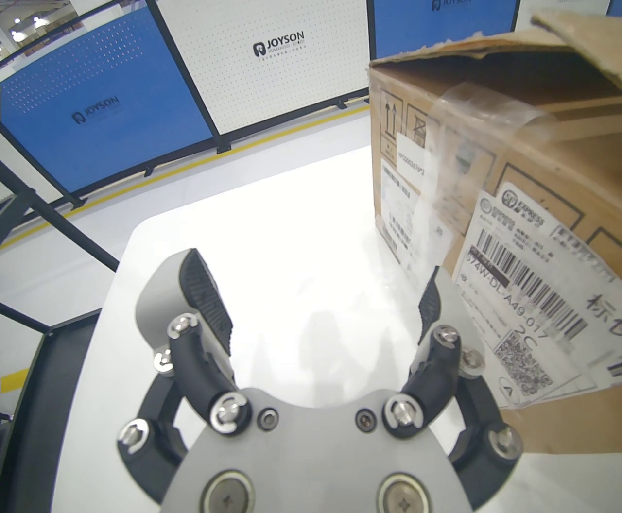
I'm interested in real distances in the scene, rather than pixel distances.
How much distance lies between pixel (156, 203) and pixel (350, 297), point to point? Approximately 198.2 centimetres
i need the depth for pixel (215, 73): Approximately 168.6 centimetres
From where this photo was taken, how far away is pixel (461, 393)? Approximately 7.7 centimetres
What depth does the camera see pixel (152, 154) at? Approximately 193.6 centimetres
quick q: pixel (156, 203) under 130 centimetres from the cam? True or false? False
